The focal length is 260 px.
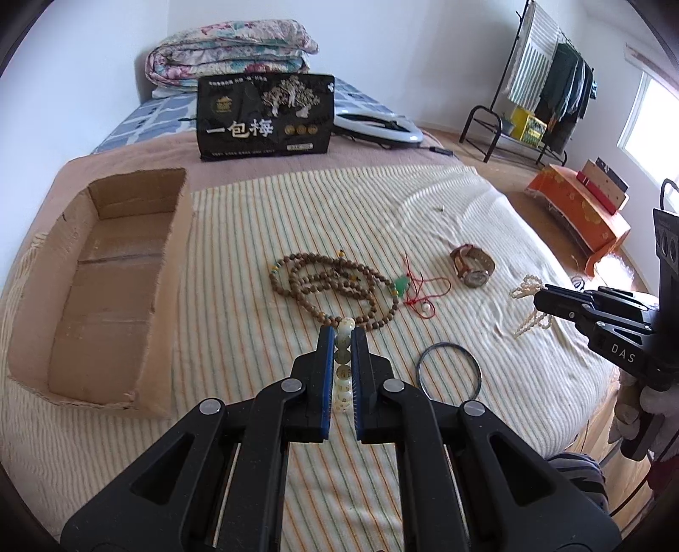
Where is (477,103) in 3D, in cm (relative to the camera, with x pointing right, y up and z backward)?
(121.3, 145.7, -174.8)

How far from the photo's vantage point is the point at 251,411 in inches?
2.39

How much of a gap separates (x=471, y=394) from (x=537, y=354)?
0.404 feet

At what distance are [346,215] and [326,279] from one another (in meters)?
0.110

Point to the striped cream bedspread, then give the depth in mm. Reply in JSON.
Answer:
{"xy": [254, 237], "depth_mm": 280}

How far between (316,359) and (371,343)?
143 mm

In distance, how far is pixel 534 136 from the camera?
1602 millimetres

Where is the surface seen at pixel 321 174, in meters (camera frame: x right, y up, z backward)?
(-0.029, 0.144, -0.386)

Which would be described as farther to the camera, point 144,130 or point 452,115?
point 452,115

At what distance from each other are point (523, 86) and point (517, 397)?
87.12 inches

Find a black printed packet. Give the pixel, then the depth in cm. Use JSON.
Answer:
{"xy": [265, 116], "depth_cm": 37.0}

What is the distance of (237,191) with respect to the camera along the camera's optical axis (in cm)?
33.0

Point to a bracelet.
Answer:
[343,364]

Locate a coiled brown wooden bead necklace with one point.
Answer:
[335, 282]

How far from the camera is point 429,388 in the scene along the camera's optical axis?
0.666 ft

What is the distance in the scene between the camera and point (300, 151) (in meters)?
0.427

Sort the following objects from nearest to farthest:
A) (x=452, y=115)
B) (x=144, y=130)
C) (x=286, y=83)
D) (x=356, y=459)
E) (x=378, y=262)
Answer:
(x=356, y=459)
(x=378, y=262)
(x=286, y=83)
(x=144, y=130)
(x=452, y=115)

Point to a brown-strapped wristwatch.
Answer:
[471, 267]

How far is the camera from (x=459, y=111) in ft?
5.871

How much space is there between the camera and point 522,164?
76.46 inches

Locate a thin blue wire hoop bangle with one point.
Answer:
(448,369)

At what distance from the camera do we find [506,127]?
1542 millimetres

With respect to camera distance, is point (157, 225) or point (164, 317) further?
point (157, 225)
